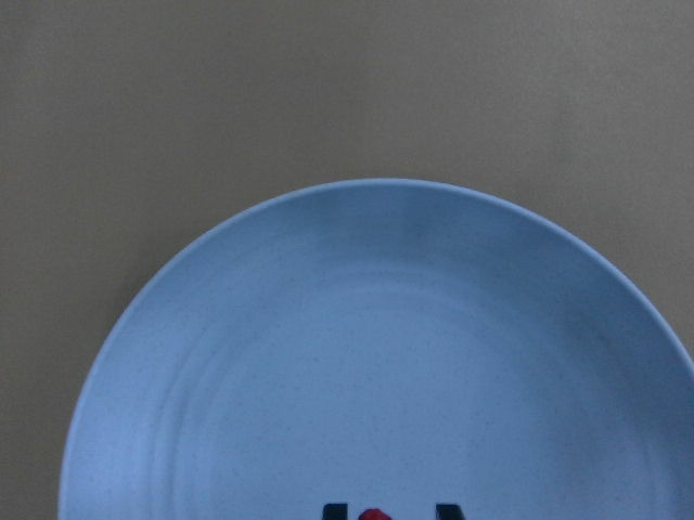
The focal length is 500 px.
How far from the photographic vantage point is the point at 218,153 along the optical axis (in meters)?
0.22

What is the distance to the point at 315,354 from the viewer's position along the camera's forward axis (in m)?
0.20

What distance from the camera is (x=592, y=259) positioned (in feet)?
0.56

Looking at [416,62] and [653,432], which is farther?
[416,62]

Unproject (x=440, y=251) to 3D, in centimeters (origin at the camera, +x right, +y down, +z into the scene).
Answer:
(3.5, -0.2, 19.0)

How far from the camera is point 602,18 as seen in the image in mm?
210

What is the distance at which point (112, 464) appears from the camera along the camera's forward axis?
179 millimetres

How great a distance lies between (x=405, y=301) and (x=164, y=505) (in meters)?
0.12

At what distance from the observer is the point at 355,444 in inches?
7.65

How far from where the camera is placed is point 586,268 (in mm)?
173

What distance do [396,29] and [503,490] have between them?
7.58 inches

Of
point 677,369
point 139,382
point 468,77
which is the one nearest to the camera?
point 677,369

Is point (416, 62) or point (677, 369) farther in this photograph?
point (416, 62)

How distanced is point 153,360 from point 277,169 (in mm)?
92

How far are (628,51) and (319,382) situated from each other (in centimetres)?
18.6

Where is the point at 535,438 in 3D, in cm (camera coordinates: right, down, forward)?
(7.0, 6.8, 18.8)

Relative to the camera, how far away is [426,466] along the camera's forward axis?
191 mm

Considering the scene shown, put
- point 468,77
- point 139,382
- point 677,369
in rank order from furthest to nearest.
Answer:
point 468,77 > point 139,382 > point 677,369

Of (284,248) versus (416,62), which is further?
(416,62)

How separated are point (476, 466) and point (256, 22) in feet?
0.68

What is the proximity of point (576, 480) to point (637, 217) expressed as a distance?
0.339 ft

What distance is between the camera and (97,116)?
0.745 feet

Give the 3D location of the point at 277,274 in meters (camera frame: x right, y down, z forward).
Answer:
(-0.028, 0.006, 0.196)
